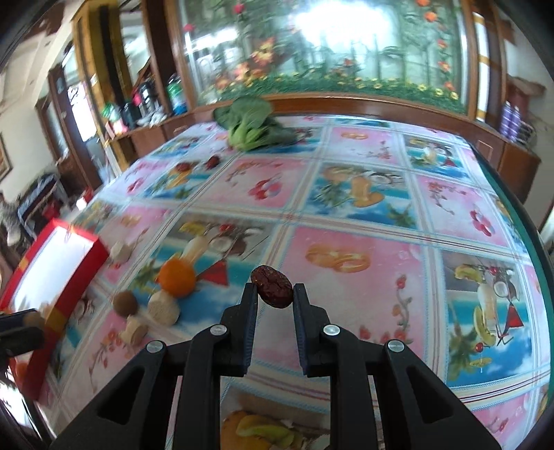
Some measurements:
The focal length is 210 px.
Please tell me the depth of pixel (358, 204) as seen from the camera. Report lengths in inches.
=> Roughly 8.6 inches from the viewpoint.
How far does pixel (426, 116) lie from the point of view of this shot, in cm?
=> Approximately 78.9 centimetres.
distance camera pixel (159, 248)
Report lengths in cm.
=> About 21.4 centimetres.
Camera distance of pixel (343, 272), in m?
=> That's 0.162 metres.
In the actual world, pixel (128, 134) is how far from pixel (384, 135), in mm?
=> Somewhere around 1794 millimetres.
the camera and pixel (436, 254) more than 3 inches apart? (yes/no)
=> yes
